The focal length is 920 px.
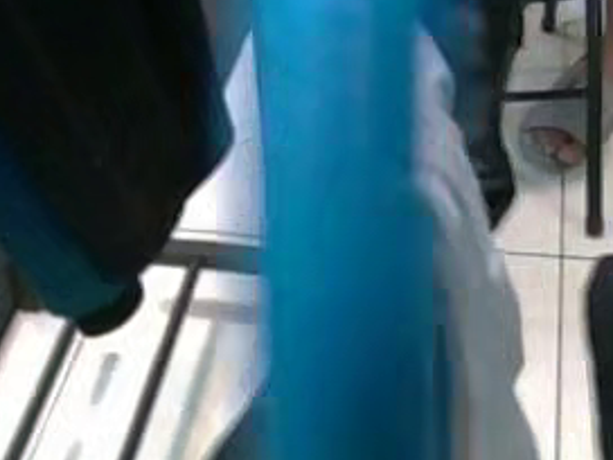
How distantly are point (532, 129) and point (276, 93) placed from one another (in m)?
1.123

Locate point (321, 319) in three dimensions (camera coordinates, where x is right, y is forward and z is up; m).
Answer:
(0.001, 0.065, -0.006)

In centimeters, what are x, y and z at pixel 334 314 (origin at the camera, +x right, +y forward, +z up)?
(0.2, 6.5, -0.6)

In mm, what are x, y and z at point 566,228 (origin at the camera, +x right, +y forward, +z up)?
(305, 1050, 2)

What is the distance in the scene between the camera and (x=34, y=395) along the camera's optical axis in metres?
0.897

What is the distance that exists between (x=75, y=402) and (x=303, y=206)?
0.953 metres

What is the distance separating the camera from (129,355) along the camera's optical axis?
1.000 meters

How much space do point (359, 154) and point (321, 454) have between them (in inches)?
0.88

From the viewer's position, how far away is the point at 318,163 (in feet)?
0.207

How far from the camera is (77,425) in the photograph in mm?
954

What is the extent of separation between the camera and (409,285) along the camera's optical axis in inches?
2.69

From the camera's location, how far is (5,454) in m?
0.885

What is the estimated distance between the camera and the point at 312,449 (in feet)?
0.223

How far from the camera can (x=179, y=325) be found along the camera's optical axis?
94.5 cm

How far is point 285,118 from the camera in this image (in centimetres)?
6.3
